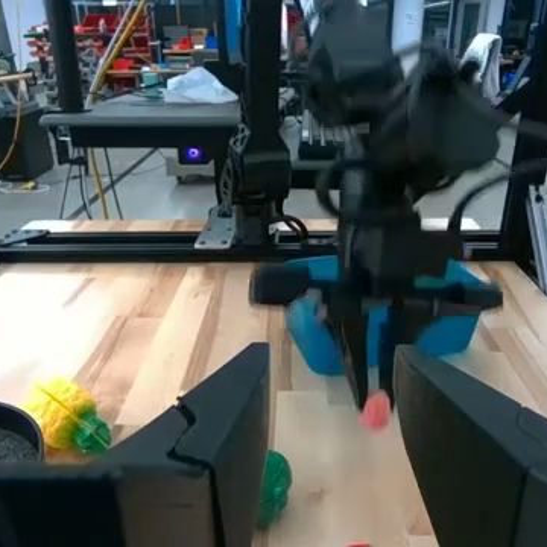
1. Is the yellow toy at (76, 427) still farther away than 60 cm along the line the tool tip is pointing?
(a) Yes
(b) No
b
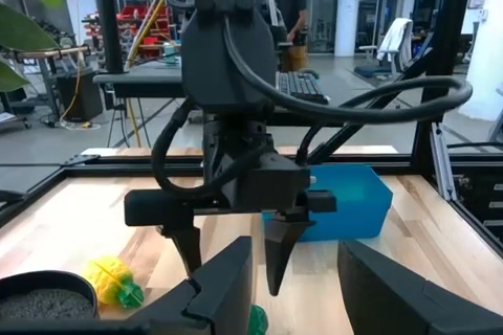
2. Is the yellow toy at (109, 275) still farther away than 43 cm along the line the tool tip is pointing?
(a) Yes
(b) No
b
